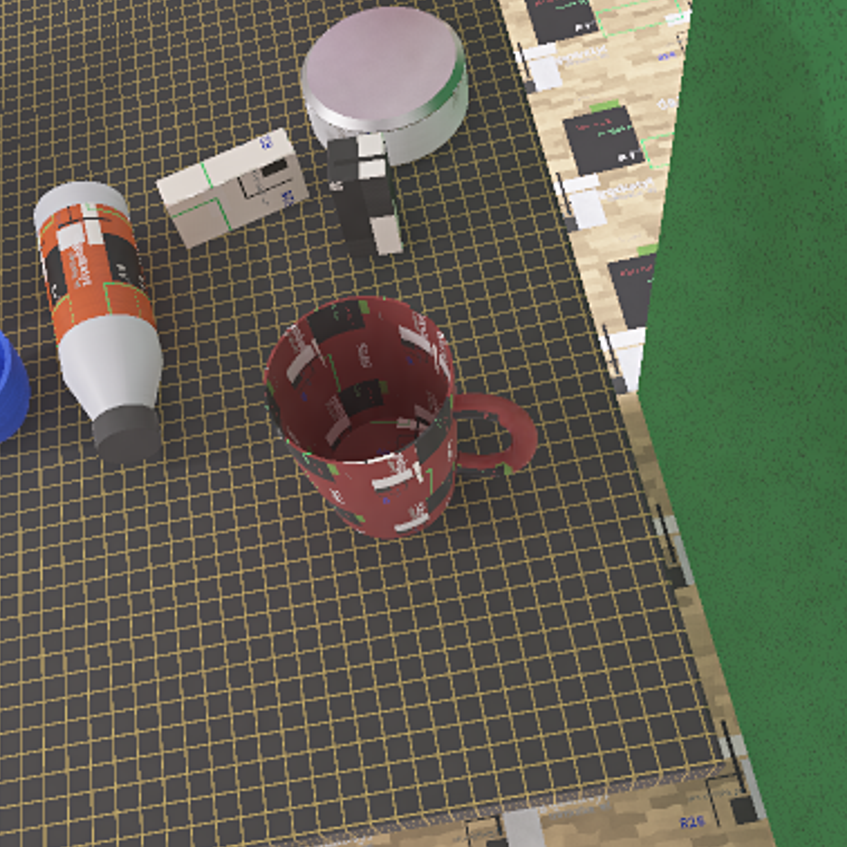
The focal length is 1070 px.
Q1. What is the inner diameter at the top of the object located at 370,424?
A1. 70 mm.

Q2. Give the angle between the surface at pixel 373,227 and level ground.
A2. 90°.

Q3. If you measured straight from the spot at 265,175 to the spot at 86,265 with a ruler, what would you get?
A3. 101 mm.

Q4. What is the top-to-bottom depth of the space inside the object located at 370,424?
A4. 89 mm.

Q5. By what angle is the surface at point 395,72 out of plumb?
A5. 90°.

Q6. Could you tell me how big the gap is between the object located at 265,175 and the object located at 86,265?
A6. 20 mm.

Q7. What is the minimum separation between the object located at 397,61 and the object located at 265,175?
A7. 19 mm.

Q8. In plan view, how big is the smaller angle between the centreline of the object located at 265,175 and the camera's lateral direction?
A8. 23°.

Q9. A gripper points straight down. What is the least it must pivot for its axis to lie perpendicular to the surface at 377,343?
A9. 86°.

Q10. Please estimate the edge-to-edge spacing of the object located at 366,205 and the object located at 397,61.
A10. 26 mm.

